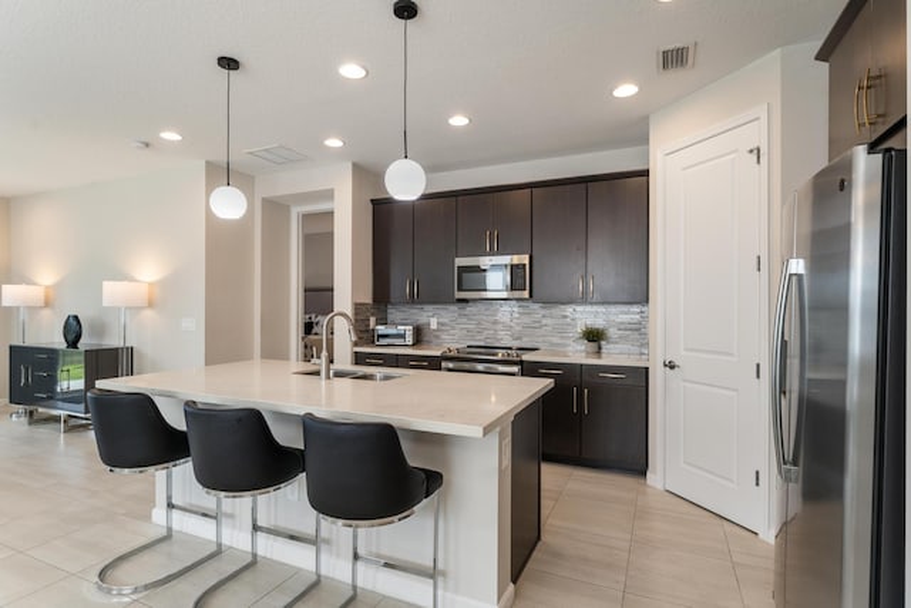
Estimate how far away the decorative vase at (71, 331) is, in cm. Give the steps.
Opposite edges: (72, 313), (72, 348)
Real span: about 38.0 cm
Span in pixels = 348 - 313 = 35 px
Focal length: about 470 px
Distance from the camera = focal length * real span / span in pixels = 470 * 38.0 / 35 = 510.3 cm
